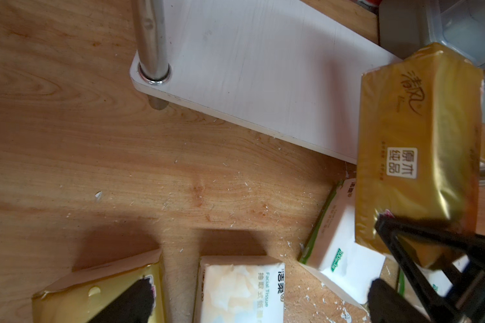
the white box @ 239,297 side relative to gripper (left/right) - Left.
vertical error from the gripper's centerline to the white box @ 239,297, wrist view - Down 11.9 cm.
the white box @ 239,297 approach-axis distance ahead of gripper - 7.5 cm.
